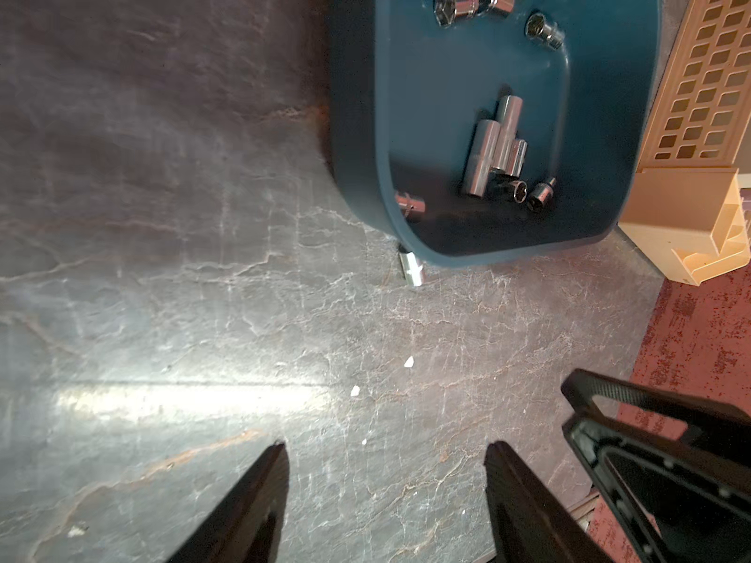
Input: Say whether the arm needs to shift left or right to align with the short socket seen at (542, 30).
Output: Right.
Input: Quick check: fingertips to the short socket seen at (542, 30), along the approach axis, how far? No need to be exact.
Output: 21 cm.
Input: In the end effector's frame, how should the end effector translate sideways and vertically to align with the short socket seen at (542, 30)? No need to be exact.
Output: Right by 11 cm, up by 14 cm.
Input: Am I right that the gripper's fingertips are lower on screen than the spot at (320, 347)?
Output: Yes.
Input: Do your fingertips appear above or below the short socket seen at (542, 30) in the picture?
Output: Below.
